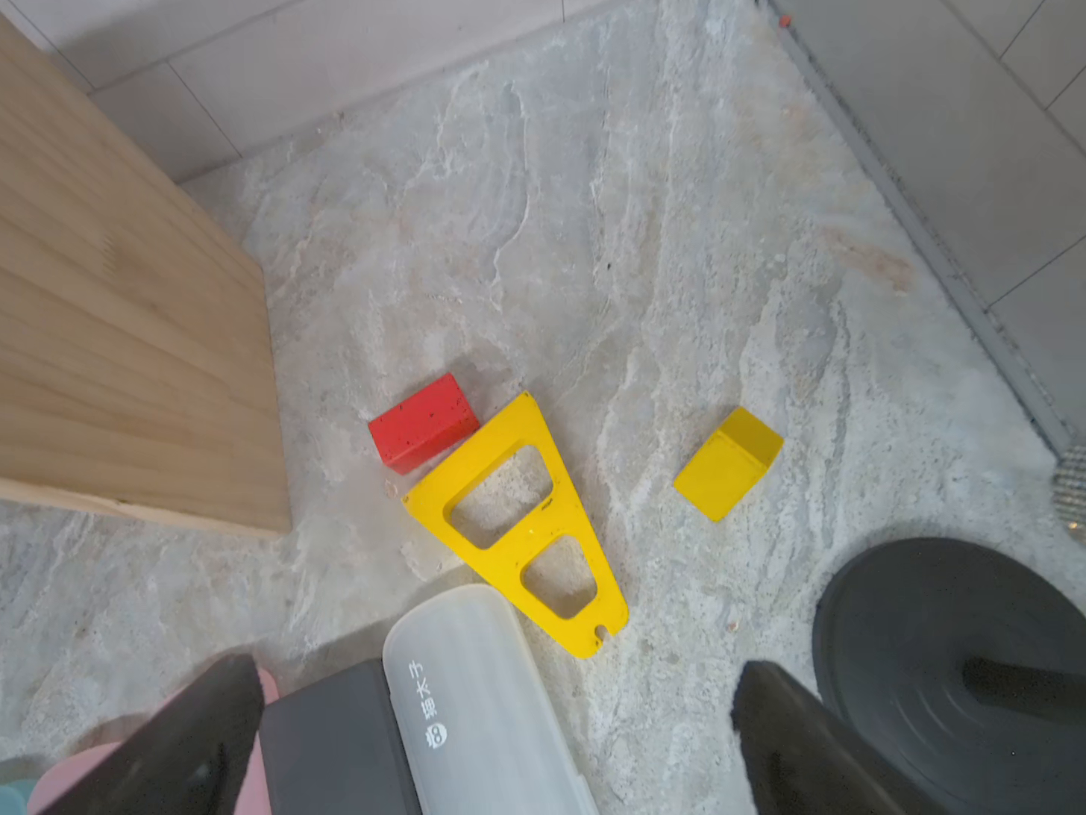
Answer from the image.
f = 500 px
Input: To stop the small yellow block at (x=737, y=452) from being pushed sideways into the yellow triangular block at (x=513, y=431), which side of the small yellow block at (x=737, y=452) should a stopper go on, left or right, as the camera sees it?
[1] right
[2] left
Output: [2]
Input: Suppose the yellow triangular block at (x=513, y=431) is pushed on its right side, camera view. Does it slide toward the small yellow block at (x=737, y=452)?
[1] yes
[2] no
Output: [2]
